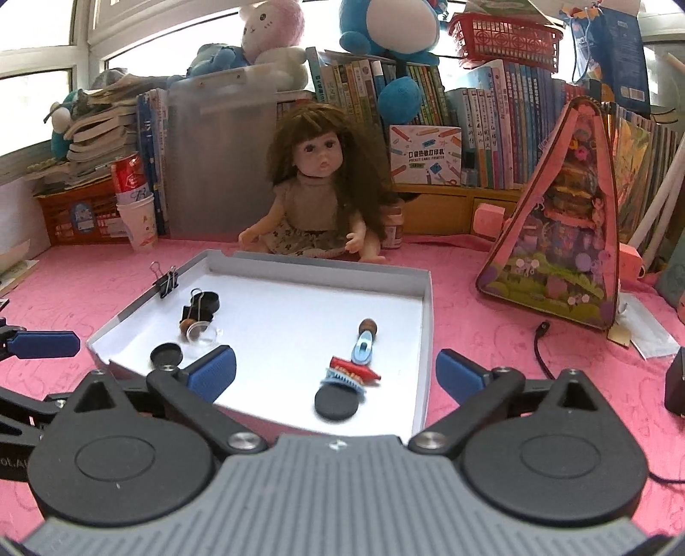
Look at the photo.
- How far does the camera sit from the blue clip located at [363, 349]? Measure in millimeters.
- The camera is 279 millimeters from the blue clip located at [363, 349].
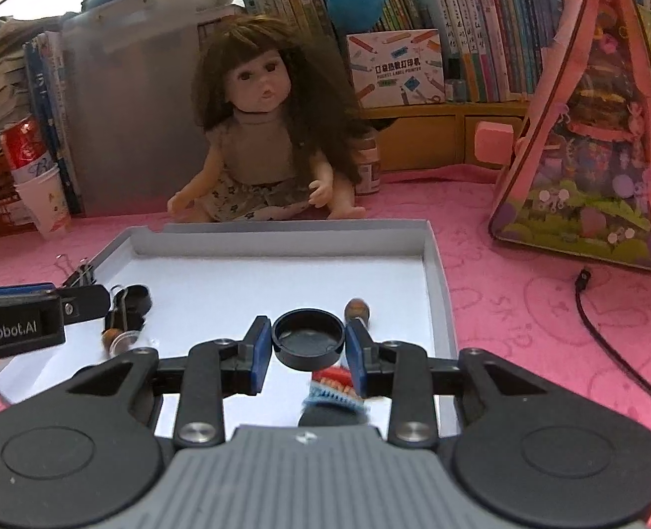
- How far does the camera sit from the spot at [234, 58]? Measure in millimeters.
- The camera is 306 millimeters from the spot at [234, 58].
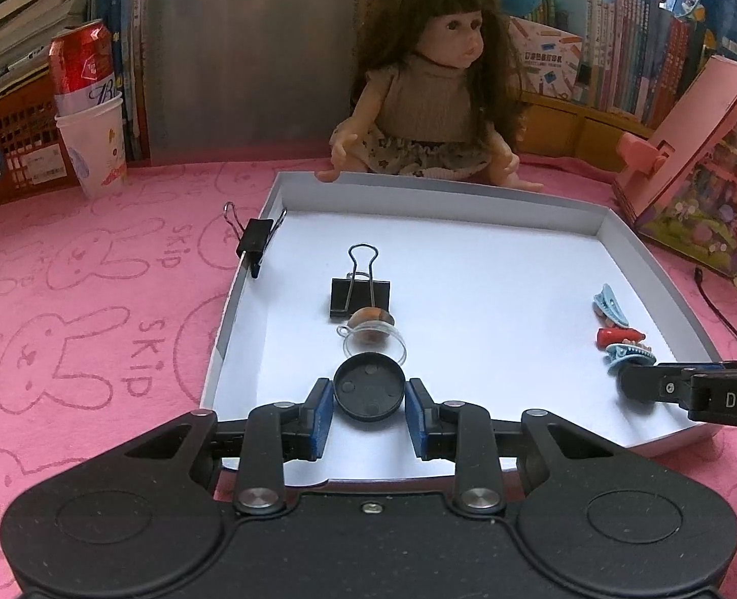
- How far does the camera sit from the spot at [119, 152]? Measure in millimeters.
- The camera is 306 millimeters from the spot at [119, 152].
